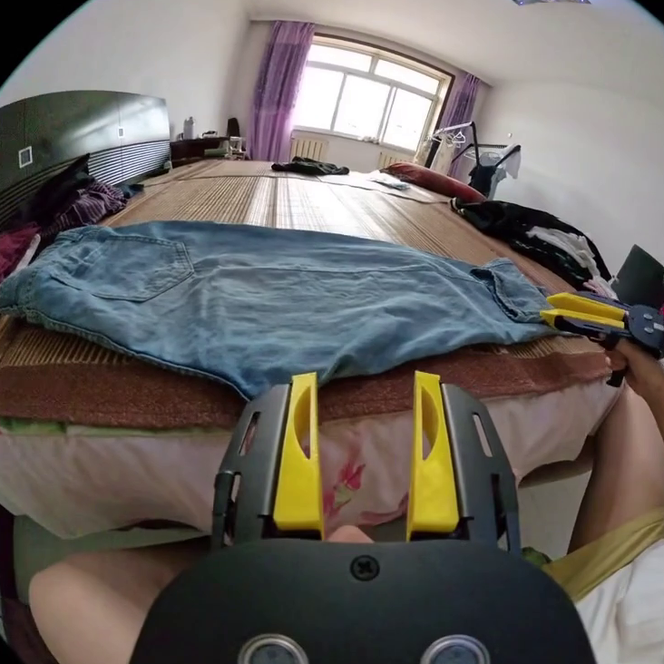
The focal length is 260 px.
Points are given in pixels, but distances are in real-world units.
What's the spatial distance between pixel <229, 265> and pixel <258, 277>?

About 3.0 inches.

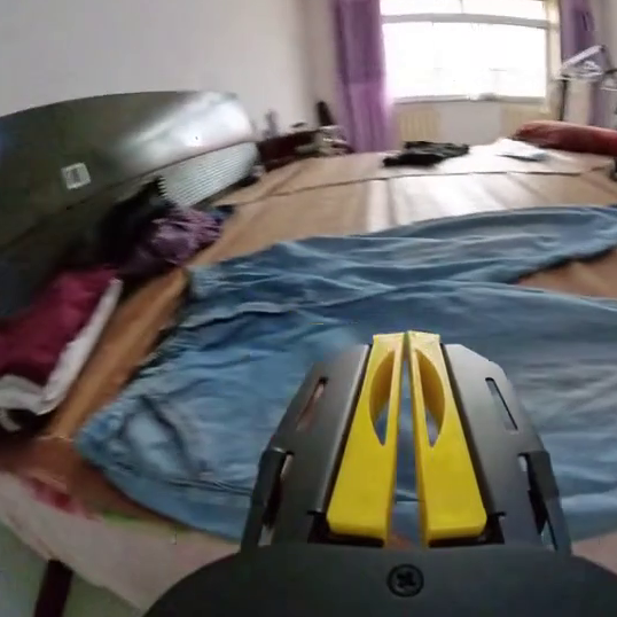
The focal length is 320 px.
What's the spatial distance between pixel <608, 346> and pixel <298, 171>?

About 91.8 inches.

